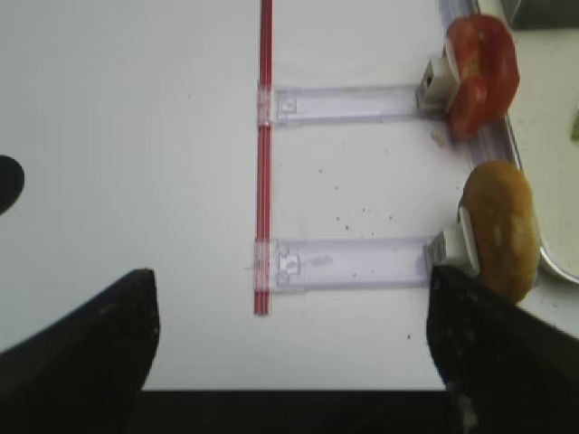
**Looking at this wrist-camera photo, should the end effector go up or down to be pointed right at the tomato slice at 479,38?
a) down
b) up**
b) up

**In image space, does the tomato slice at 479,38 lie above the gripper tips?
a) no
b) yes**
b) yes

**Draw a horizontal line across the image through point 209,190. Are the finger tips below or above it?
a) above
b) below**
b) below

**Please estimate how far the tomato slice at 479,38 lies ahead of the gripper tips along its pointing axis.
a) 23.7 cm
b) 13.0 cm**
a) 23.7 cm

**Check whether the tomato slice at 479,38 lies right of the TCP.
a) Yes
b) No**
a) Yes

